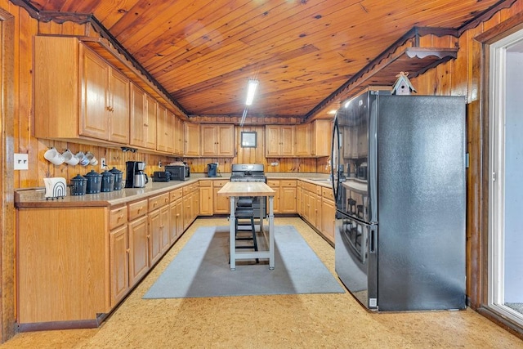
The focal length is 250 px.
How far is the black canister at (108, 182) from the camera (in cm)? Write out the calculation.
Opposite edges: (107, 170), (107, 192)
Actual size ~ 21.2 cm
Size in the image = 192 - 170 = 22 px
Depth = focal length * actual size / size in the image = 250 * 21.2 / 22 = 240.9 cm
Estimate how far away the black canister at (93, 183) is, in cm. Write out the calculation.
Opposite edges: (92, 169), (92, 193)
Actual size ~ 21.9 cm
Size in the image = 193 - 169 = 24 px
Depth = focal length * actual size / size in the image = 250 * 21.9 / 24 = 228.1 cm
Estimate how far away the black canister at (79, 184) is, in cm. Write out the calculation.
Opposite edges: (78, 174), (78, 195)
Actual size ~ 18.2 cm
Size in the image = 195 - 174 = 21 px
Depth = focal length * actual size / size in the image = 250 * 18.2 / 21 = 216.7 cm
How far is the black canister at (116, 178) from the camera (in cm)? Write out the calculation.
Opposite edges: (114, 167), (120, 190)
Actual size ~ 25.3 cm
Size in the image = sqrt((120 - 114)**2 + (190 - 167)**2) = 24 px
Depth = focal length * actual size / size in the image = 250 * 25.3 / 24 = 263.5 cm
